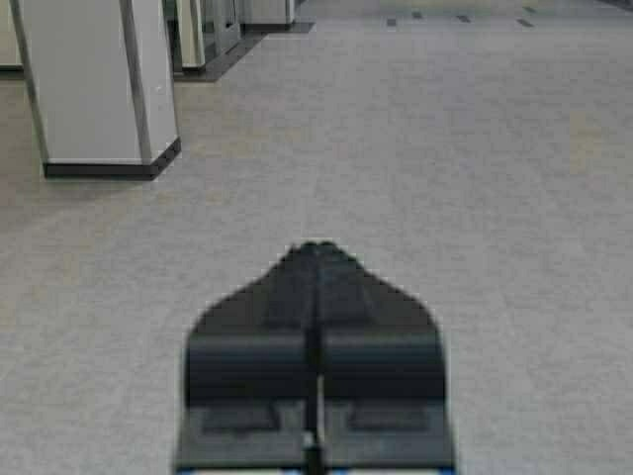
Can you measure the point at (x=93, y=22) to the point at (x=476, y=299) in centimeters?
193 cm
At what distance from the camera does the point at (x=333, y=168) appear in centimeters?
308 cm
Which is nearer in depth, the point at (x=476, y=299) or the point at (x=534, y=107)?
the point at (x=476, y=299)
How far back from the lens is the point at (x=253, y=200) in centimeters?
271 cm
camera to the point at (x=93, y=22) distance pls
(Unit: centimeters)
264 cm
